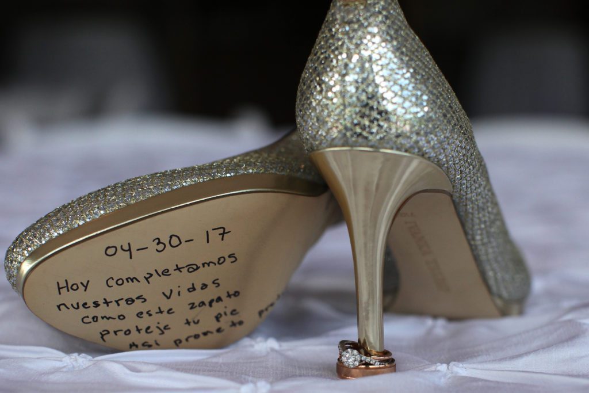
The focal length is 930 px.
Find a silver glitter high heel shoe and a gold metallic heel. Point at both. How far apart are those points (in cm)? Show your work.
Silver glitter high heel shoe: at (174, 250), depth: about 34.0 cm
Gold metallic heel: at (372, 223), depth: about 33.5 cm
Offset in the image plane: about 7.3 cm
Depth offset = 34.0 - 33.5 = 0.5 cm
Distance = sqrt(offset in the image plane^2 + depth offset^2) = sqrt(7.3^2 + 0.5^2) = 7.3 cm
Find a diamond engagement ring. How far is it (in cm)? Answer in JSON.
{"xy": [362, 362], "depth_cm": 33.0}
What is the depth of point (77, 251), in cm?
33.1
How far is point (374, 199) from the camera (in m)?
0.332
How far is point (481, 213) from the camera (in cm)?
38.9
